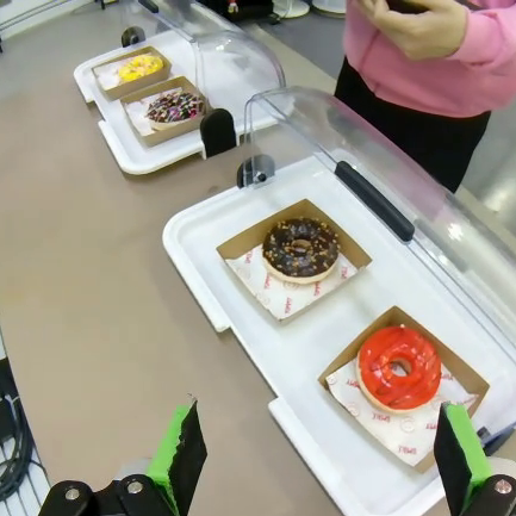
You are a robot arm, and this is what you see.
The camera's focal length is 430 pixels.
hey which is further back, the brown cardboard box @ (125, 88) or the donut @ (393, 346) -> the brown cardboard box
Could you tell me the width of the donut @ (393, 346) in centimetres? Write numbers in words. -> nine centimetres
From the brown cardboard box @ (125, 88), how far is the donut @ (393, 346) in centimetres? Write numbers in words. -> sixty-eight centimetres
